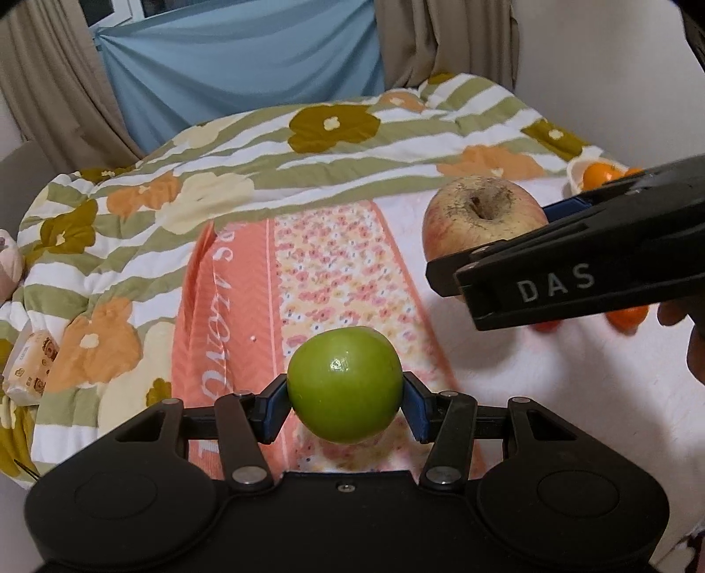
For the green apple near (343,377), the width is 4.6 centimetres.
The pale apple near (473,211) is at a depth of 14.5 centimetres.
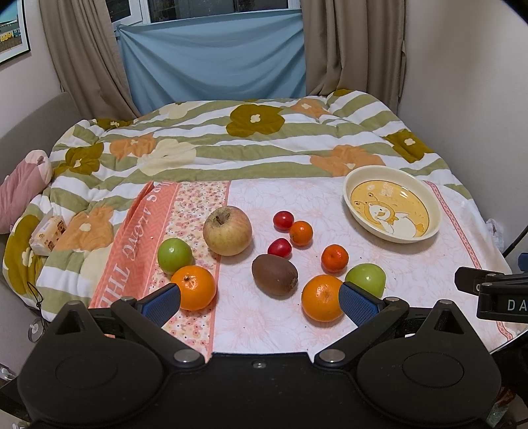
For the brown kiwi, the width is 6.3 centimetres.
The blue sheet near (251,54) is at a depth of 123.9 centimetres.
